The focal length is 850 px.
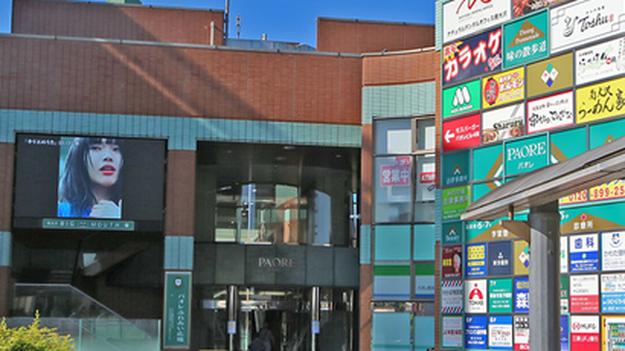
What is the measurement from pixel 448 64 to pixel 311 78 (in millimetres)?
7659

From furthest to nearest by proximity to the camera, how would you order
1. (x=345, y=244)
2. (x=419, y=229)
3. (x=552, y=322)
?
1. (x=345, y=244)
2. (x=419, y=229)
3. (x=552, y=322)

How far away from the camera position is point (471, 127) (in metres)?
18.7

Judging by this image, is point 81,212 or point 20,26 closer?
point 81,212

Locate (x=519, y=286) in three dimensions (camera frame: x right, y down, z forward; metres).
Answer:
(4.24, 2.27, 17.25)

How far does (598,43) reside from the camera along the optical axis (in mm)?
16182

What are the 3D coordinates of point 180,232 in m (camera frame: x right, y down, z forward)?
(-3.90, 1.70, 25.54)

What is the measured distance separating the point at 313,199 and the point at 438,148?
14.4 meters

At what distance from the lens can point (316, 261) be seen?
31.0 meters

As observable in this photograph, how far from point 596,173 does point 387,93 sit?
17594 millimetres

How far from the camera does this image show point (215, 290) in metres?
32.9

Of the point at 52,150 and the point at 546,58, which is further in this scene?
the point at 52,150

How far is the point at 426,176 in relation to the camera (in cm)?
2506

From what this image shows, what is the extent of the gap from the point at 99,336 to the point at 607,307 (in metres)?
9.01

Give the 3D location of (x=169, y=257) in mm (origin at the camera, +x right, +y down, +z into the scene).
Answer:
(-4193, 2412, 25407)

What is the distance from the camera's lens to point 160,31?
3366 cm

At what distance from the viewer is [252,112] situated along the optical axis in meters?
26.3

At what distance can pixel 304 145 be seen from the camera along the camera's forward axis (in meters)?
26.7

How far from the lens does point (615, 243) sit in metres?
15.4

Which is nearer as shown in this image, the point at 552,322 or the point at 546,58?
the point at 552,322

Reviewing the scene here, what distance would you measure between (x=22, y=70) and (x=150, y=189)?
5069 mm

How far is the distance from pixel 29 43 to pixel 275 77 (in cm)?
723

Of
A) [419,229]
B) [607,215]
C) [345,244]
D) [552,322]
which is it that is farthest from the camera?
[345,244]
